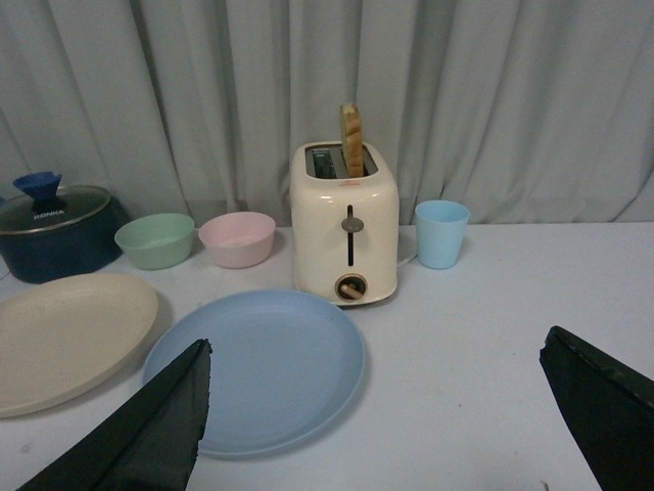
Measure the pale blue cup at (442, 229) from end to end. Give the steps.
True size: about 10.2 cm
Endpoints: (442, 201), (442, 268)
Size in pixels = 268 - 201 = 67 px
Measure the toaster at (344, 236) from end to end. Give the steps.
True size: about 19.5 cm
Endpoints: (344, 159), (344, 304)
Size in pixels = 304 - 159 = 145 px
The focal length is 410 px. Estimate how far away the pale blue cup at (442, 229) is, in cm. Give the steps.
Distance from the camera = focal length * true size / size in pixels = 410 * 10.2 / 67 = 62.4 cm
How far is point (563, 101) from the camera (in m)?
0.58
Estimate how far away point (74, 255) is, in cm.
58.5
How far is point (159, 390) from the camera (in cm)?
7.9
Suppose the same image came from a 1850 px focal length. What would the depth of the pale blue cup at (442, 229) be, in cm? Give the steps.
Distance from the camera = focal length * true size / size in pixels = 1850 * 10.2 / 67 = 281.6 cm
